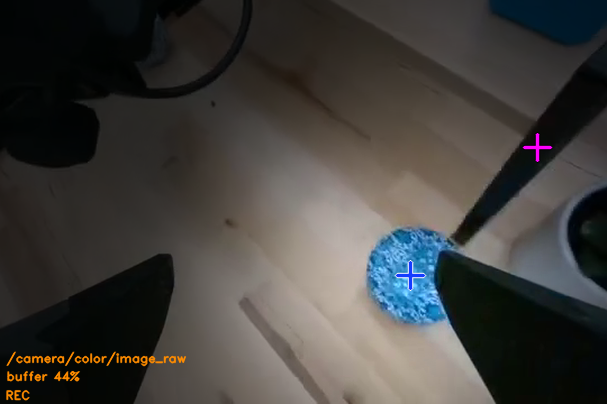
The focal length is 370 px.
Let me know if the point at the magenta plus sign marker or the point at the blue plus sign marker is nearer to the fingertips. the point at the magenta plus sign marker
